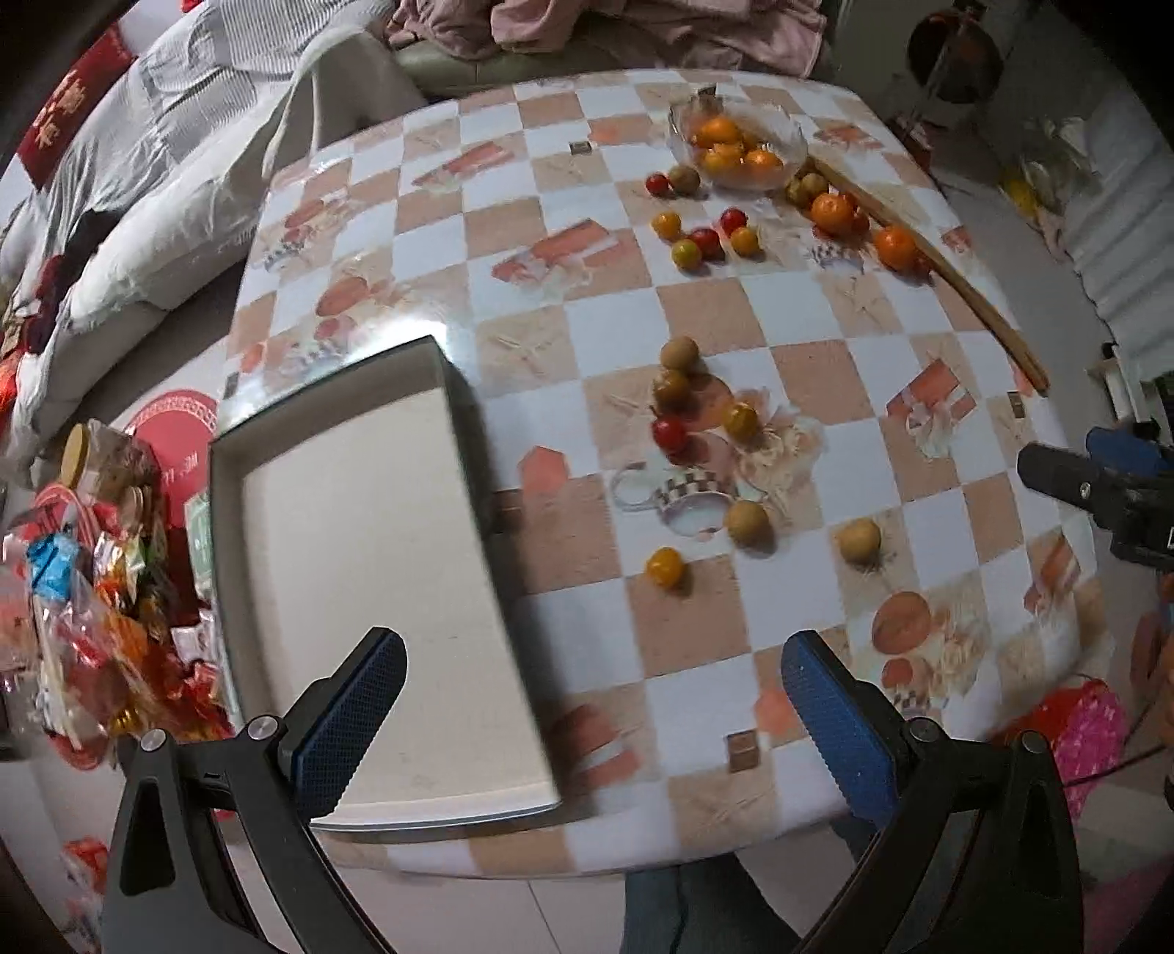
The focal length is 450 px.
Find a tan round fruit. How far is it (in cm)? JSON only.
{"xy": [748, 525], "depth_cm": 24.1}
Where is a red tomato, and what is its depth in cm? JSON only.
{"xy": [731, 220], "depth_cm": 28.7}
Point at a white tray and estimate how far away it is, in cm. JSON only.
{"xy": [344, 525], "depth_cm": 26.9}
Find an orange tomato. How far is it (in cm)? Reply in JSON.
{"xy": [833, 213], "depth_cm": 27.7}
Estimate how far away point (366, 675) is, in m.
0.087
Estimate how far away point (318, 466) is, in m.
0.280
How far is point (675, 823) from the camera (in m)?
0.220
